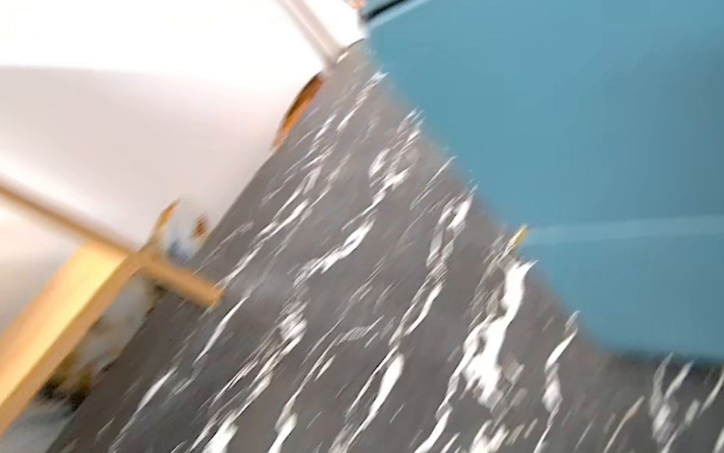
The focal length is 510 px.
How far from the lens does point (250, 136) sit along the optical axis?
67.2cm

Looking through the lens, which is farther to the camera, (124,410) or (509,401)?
(124,410)

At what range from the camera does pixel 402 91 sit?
0.127 meters

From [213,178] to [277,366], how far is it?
1.178ft

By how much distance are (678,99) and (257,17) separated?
643mm

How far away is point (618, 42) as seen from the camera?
8.7cm

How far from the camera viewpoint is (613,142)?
104 millimetres

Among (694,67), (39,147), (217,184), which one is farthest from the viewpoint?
(217,184)

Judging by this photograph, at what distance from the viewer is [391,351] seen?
10.73 inches

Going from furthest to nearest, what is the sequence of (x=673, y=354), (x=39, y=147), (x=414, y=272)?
(x=39, y=147), (x=414, y=272), (x=673, y=354)

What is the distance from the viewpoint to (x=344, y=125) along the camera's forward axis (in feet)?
1.666

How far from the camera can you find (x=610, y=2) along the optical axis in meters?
0.083

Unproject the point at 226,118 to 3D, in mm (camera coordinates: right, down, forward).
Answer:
(-150, -119, 653)

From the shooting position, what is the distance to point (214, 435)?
13.19 inches

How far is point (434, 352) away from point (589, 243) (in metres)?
0.129

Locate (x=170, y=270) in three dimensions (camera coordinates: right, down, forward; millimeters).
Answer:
(-142, 32, 447)

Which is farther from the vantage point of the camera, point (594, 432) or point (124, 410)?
point (124, 410)

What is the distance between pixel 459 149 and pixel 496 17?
4.0 cm

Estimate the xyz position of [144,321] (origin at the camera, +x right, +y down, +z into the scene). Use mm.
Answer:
(-187, 79, 523)

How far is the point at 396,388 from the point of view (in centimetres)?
25.5

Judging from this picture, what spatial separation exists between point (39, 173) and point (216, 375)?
0.985ft

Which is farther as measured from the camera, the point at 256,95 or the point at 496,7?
the point at 256,95

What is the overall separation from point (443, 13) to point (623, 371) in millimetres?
142
